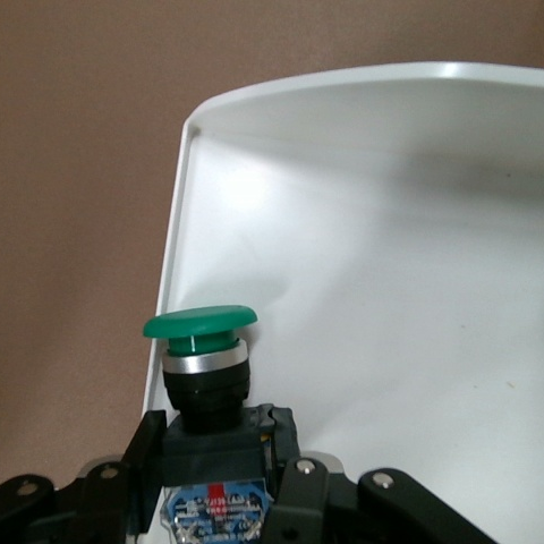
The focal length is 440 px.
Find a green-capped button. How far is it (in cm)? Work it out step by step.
Location: (196, 331)
Endpoints: (150, 337), (248, 324)
Size in the image = sqrt((248 - 150)^2 + (337 - 324)^2) = 99 px
Actual size ≈ 3.4 cm
Distance from the camera = focal length * actual size / size in the image = 440 * 3.4 / 99 = 15.1 cm
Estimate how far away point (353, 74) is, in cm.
11.7
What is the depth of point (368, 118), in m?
0.139
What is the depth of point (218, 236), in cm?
17.2
